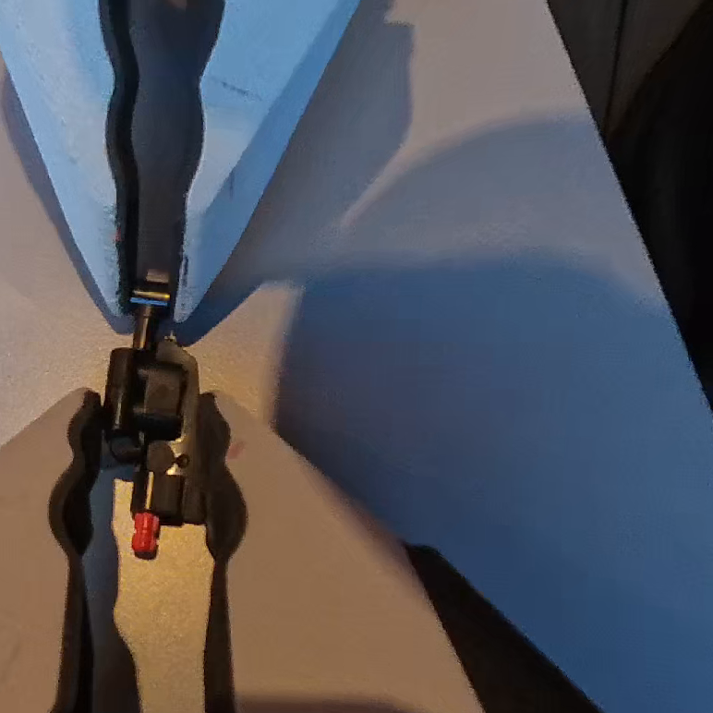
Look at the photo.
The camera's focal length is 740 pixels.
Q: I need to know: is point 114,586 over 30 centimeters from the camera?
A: No
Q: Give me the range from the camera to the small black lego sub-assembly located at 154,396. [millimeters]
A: 142 millimeters
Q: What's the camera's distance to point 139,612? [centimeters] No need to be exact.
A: 13 centimeters
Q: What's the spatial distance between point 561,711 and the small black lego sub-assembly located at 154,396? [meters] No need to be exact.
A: 0.09 meters
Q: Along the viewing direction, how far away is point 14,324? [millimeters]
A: 149 millimeters
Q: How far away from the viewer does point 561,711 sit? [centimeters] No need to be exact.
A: 8 centimeters
